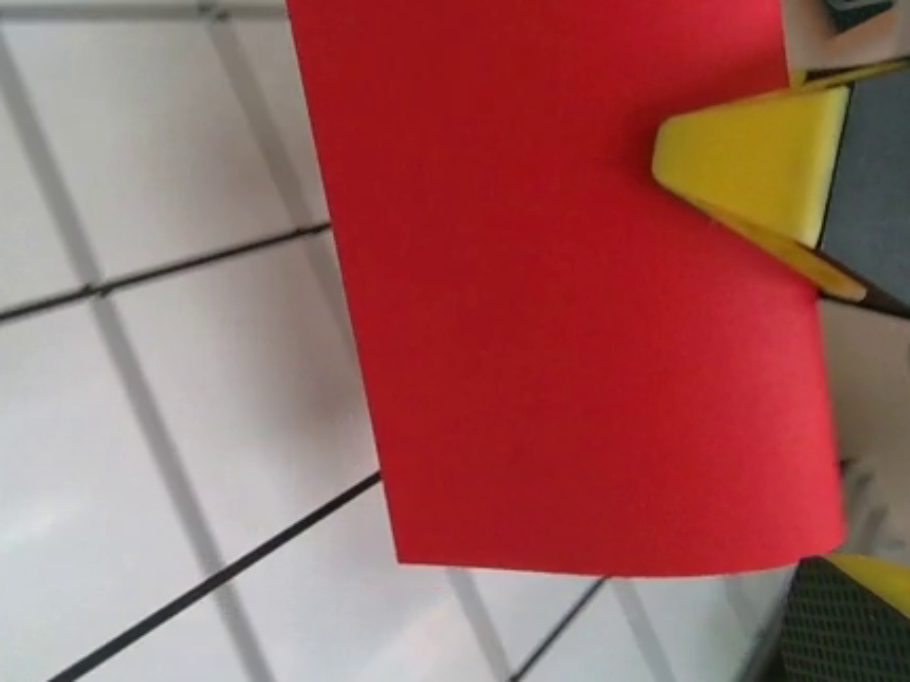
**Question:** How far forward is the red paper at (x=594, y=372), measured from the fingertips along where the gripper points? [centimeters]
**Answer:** 11.7 cm

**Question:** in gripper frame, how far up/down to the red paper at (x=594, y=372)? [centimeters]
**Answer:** 4.4 cm down

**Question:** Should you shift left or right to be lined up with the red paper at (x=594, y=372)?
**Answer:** Right

